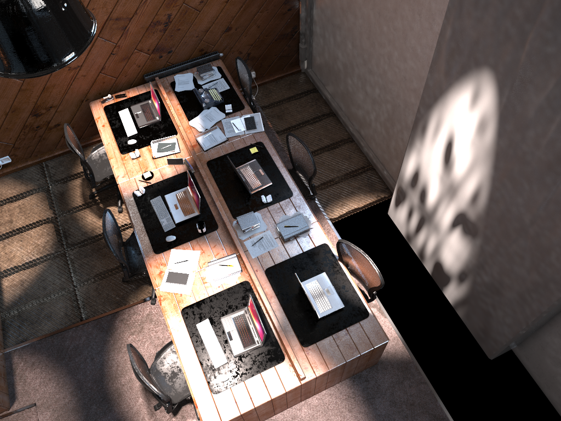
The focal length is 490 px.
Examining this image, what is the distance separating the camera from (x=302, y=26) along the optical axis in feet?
21.5

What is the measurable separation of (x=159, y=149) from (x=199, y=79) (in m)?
1.18

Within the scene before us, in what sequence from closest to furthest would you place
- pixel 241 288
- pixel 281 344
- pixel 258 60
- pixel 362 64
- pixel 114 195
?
pixel 281 344 → pixel 241 288 → pixel 362 64 → pixel 114 195 → pixel 258 60

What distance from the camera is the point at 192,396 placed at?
13.4ft

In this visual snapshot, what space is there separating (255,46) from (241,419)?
4.66 m

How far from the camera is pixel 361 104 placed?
236 inches

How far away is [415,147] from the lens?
4.53 metres

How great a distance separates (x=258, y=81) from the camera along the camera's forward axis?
7012 mm

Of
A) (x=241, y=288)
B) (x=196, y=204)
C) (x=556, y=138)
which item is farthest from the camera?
(x=196, y=204)

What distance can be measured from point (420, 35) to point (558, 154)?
74.9 inches

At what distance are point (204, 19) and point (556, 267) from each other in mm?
4663

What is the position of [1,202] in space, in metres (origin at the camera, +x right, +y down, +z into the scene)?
(-3.51, -0.11, 6.12)

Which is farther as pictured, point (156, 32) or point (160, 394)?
point (156, 32)

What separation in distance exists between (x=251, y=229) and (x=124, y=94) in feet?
8.29

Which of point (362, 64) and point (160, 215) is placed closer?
point (160, 215)

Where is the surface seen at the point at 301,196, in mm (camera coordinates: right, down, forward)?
(216, -147, 5118)

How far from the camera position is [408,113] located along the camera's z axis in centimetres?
505

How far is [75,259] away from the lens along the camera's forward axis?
564 centimetres

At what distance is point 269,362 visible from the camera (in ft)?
13.8

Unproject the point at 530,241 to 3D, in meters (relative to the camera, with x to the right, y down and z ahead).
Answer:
(1.82, 0.23, 3.54)

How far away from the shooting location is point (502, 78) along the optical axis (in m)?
3.18

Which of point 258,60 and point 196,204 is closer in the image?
point 196,204

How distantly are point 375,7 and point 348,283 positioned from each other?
9.05 ft
